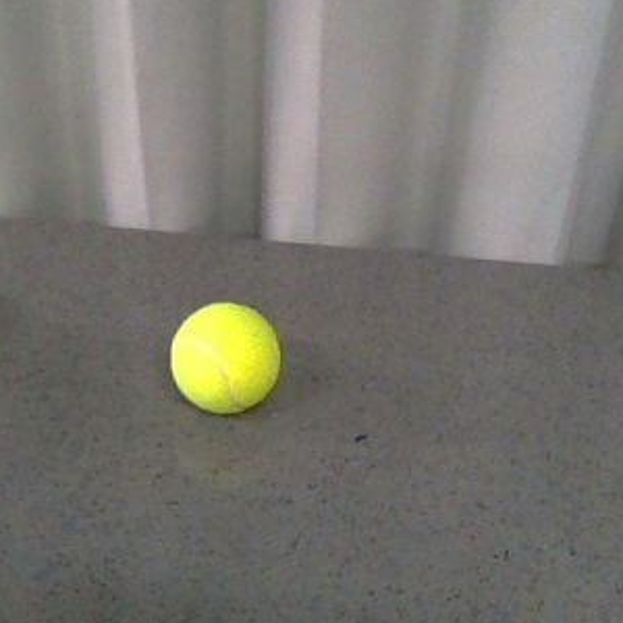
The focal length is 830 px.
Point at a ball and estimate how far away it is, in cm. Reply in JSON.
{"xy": [225, 347], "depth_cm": 50.0}
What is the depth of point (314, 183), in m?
0.686
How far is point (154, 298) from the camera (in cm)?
64.2
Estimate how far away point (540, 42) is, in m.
0.608
